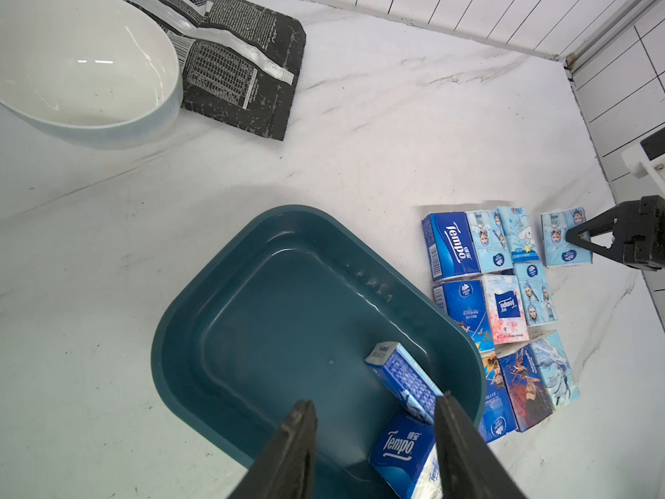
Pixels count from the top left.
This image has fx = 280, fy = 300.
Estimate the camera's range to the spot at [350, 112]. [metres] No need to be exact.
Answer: 0.35 m.
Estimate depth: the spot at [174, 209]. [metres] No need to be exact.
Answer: 0.27 m.
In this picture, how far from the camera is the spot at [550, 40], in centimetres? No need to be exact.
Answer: 52 cm.
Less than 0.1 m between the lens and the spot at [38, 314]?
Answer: No.
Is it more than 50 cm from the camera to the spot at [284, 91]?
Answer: No.
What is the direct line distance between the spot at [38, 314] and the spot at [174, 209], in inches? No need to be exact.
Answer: 4 in.
